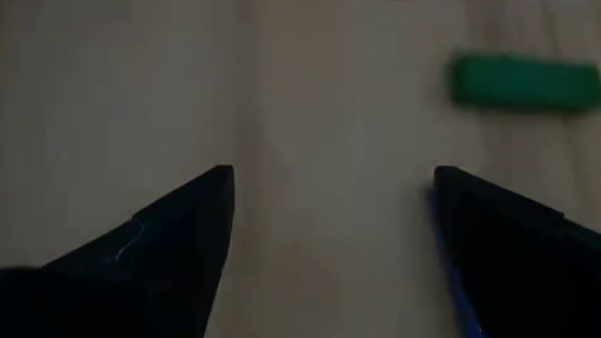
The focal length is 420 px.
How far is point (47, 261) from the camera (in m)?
0.17
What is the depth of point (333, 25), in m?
0.22
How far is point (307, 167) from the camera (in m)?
0.20
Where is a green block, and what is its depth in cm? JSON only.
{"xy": [516, 83], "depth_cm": 20.7}
